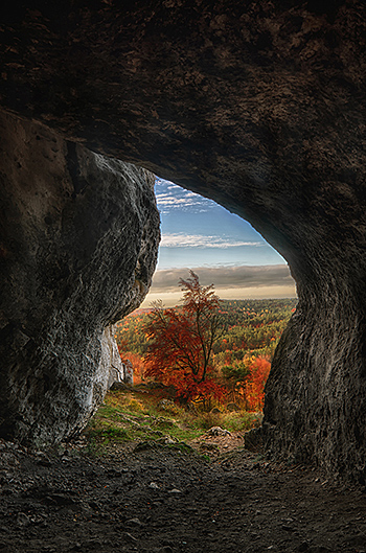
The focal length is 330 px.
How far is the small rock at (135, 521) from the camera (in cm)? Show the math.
Edge pixels: (125, 521), (141, 522)
True size: about 17.6 cm
Size in the image = sqrt((141 - 125)^2 + (522 - 521)^2) = 16 px
Depth = focal length * true size / size in the image = 330 * 17.6 / 16 = 363.0 cm
